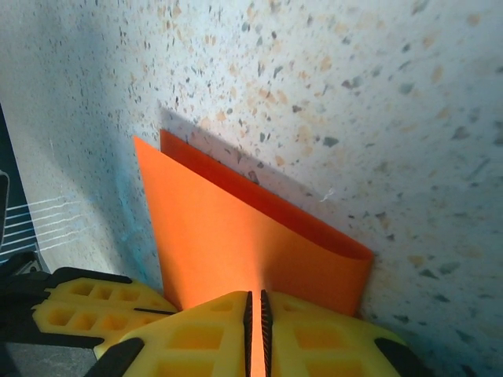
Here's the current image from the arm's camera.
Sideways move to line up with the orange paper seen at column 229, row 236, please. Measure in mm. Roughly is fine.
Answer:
9 left
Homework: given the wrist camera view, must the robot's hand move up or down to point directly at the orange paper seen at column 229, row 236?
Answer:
up
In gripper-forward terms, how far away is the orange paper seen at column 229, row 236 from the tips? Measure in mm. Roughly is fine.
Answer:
17
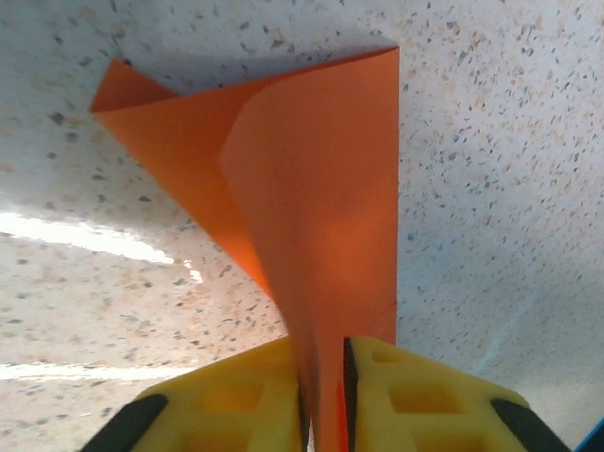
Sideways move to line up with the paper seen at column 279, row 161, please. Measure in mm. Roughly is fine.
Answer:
14 left
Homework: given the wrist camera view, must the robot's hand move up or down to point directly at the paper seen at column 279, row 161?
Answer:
up
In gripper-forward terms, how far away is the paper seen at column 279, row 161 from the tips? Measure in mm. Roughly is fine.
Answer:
35
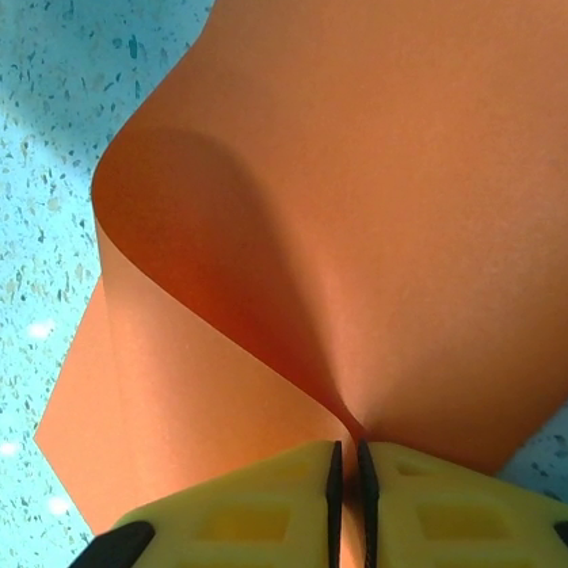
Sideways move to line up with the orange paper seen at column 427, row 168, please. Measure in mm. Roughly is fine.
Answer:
12 right
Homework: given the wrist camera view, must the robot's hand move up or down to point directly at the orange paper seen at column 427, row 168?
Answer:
up
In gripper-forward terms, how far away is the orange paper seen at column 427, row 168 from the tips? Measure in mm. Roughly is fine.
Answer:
13
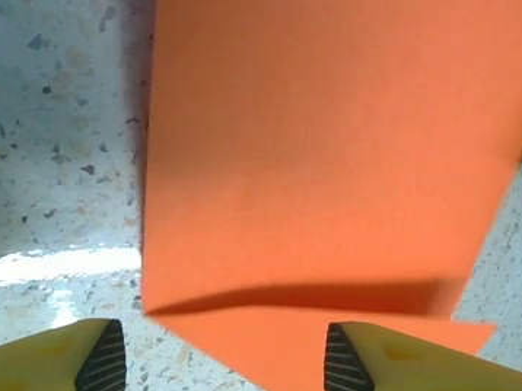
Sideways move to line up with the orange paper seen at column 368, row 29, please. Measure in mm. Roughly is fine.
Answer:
29 right
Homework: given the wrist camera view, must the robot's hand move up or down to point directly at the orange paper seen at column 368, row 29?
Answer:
up
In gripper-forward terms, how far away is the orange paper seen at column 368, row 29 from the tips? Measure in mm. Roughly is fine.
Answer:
49
